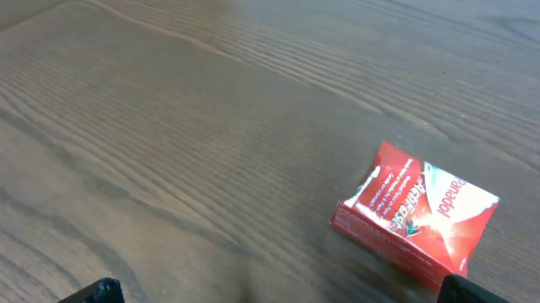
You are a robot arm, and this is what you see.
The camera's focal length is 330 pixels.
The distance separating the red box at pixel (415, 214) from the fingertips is 5.5 inches.
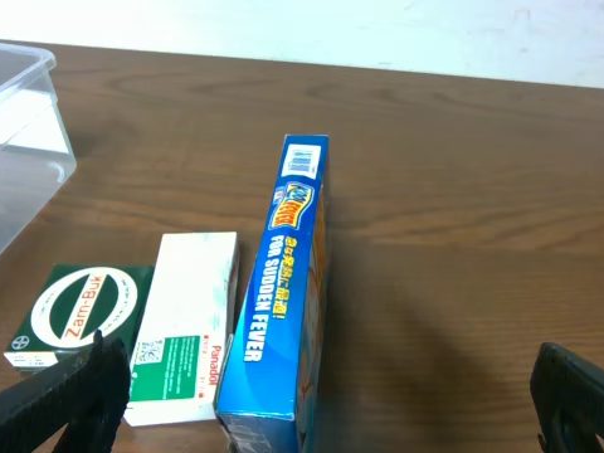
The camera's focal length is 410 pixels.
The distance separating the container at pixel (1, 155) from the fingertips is 11.9 inches.
